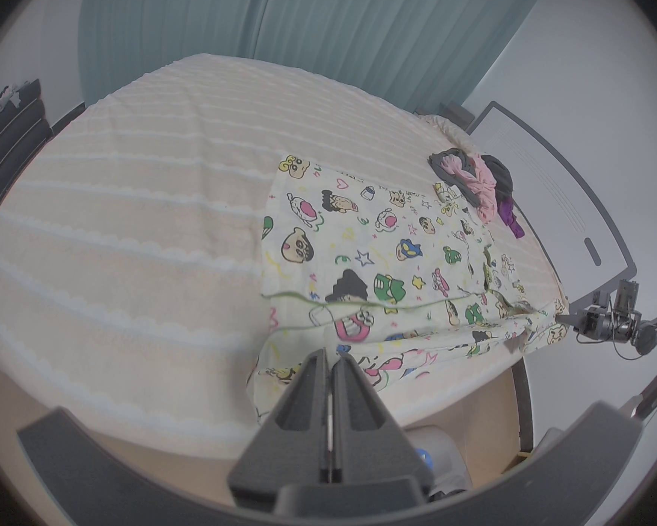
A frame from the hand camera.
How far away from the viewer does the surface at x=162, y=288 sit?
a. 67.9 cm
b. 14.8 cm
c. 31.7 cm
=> b
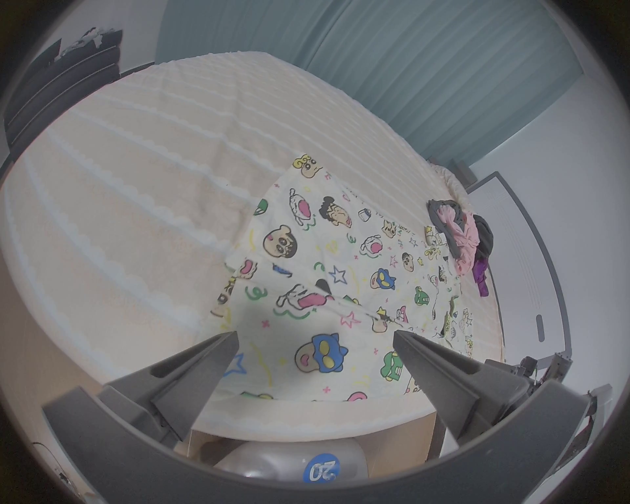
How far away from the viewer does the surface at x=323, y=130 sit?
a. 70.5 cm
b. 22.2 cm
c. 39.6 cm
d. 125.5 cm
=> c
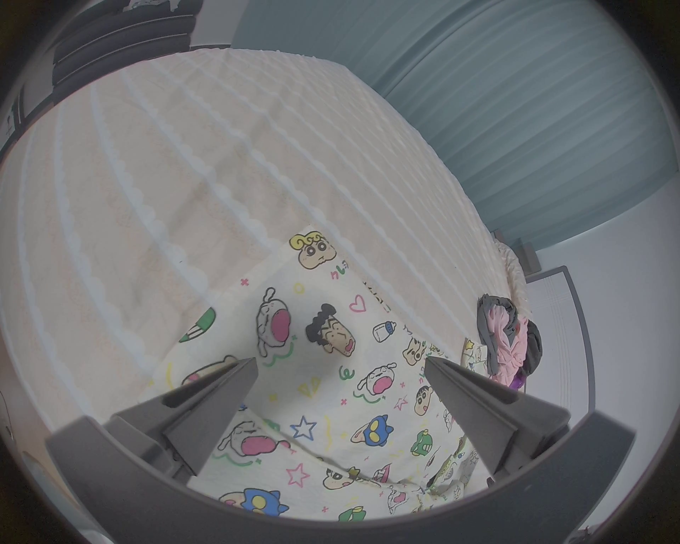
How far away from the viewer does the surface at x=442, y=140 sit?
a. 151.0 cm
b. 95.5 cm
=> b
